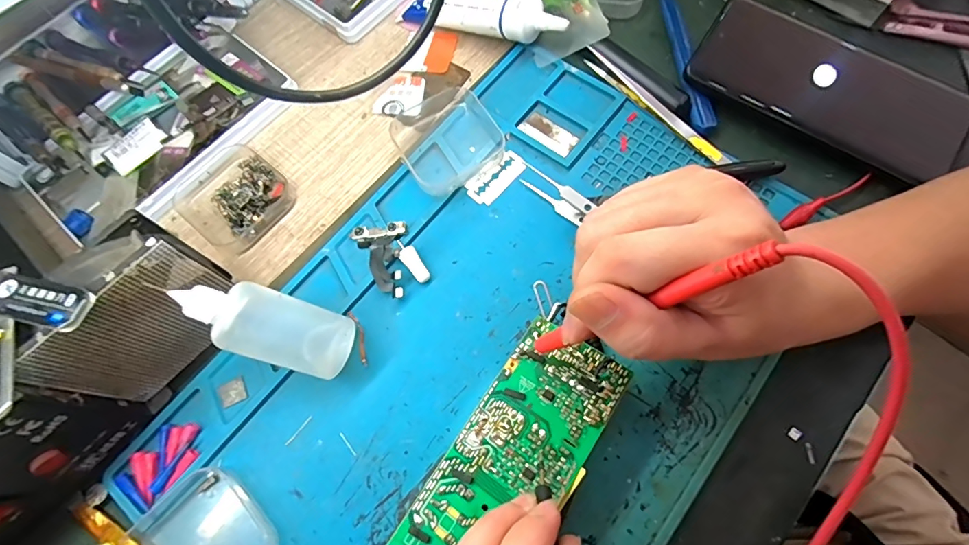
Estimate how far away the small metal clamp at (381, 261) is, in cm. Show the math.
Edge pixels: (359, 226), (399, 298)
Real size ≈ 5.1 cm
Size in pixels = sqrt((399 - 359)^2 + (298 - 226)^2) = 82 px
Focal length ≈ 460 px
Distance = focal length * real size / size in pixels = 460 * 5.1 / 82 = 28.6 cm
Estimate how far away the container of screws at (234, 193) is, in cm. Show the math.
Edge pixels: (198, 232), (268, 162)
Real size ≈ 6.5 cm
Size in pixels = sqrt((268 - 198)^2 + (232 - 162)^2) = 99 px
Distance = focal length * real size / size in pixels = 460 * 6.5 / 99 = 30.2 cm
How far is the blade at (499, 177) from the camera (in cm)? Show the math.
Edge pixels: (517, 154), (472, 199)
Real size ≈ 4.1 cm
Size in pixels = sqrt((517 - 472)^2 + (199 - 154)^2) = 64 px
Distance = focal length * real size / size in pixels = 460 * 4.1 / 64 = 29.5 cm
